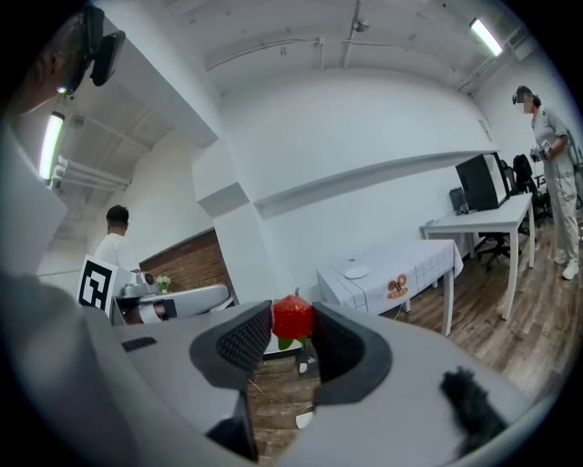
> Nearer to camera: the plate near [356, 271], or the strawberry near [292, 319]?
the strawberry
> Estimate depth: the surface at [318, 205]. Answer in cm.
about 123.7 cm
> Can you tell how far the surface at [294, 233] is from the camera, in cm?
about 124.5 cm
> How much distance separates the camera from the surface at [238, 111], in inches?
about 46.3 in
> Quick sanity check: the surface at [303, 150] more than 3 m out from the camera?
no
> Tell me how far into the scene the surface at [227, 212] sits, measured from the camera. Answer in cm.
about 111.9 cm
